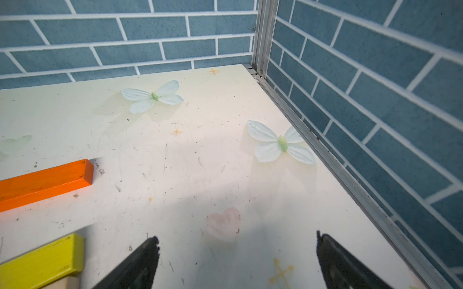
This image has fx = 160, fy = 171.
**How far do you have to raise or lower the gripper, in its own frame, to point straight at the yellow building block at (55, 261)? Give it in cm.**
down: 4.4 centimetres

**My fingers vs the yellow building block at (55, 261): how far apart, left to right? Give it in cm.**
left: 14.4 centimetres

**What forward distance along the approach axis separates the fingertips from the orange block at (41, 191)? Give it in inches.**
2.6 inches

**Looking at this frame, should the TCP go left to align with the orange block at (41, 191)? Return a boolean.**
true

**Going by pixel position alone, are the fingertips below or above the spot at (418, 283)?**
above

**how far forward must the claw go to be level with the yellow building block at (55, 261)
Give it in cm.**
1.5 centimetres

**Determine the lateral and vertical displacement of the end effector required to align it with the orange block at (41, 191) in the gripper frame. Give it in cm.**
left: 19.9 centimetres and down: 2.1 centimetres

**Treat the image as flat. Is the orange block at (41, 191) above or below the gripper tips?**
above

